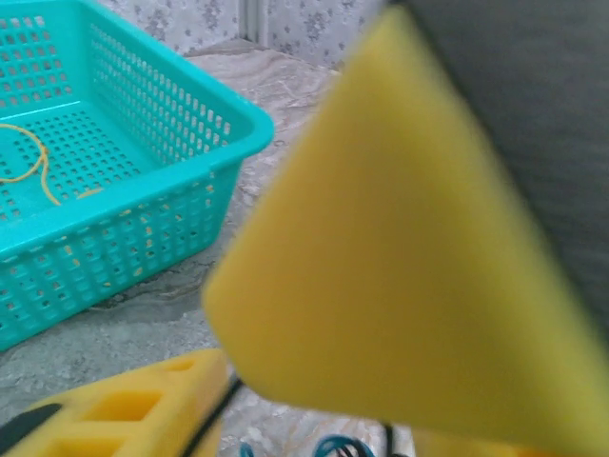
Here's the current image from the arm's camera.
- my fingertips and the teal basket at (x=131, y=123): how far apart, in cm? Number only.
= 35.6
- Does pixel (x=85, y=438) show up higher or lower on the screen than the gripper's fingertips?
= lower
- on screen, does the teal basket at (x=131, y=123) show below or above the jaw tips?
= above
